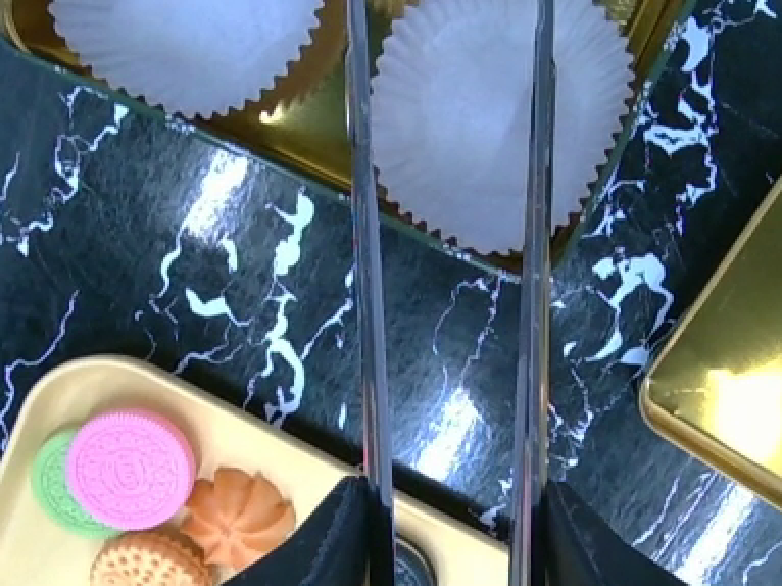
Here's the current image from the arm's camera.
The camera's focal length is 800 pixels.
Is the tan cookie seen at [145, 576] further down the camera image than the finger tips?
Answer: Yes.
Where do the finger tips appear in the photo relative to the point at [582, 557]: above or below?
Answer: The finger tips appear above the point at [582, 557] in the photo.
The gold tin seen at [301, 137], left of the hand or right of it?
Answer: From what I can see, left.
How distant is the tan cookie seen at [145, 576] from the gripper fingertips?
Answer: roughly 195 millimeters
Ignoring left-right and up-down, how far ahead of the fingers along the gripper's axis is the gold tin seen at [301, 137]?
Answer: About 153 millimeters, forward only.
